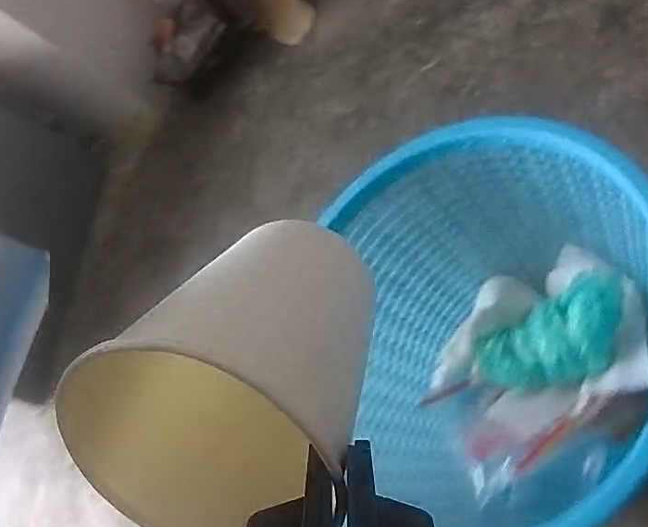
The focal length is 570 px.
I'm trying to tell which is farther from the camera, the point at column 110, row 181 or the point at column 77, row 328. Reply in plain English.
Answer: The point at column 110, row 181 is the farther one.
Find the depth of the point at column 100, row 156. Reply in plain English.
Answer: Estimated at 125.0 centimetres.
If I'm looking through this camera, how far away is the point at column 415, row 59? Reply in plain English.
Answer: Roughly 80.2 centimetres.
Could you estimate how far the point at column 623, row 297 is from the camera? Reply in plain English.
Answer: Looks like 30.4 centimetres.
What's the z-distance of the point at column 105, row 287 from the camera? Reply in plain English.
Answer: 106.3 centimetres.
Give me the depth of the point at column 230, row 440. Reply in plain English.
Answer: Depth: 14.7 centimetres.
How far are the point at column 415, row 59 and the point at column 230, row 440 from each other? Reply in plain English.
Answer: It comes to 75.9 centimetres.
